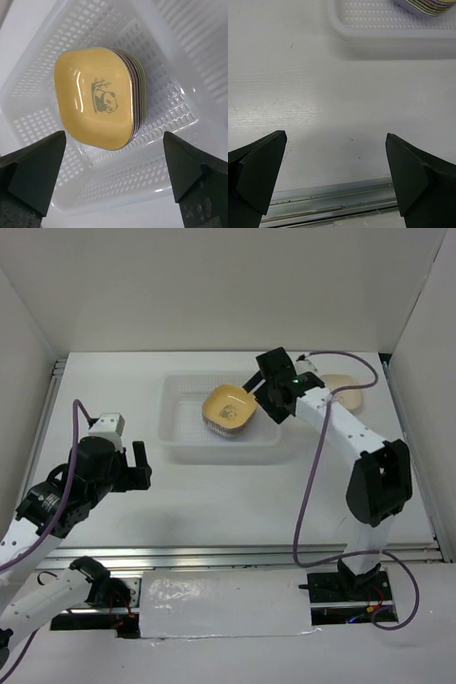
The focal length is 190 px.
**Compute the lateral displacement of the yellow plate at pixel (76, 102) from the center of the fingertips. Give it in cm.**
7.0 centimetres left

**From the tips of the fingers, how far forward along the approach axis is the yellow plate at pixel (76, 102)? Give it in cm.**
13.4 centimetres

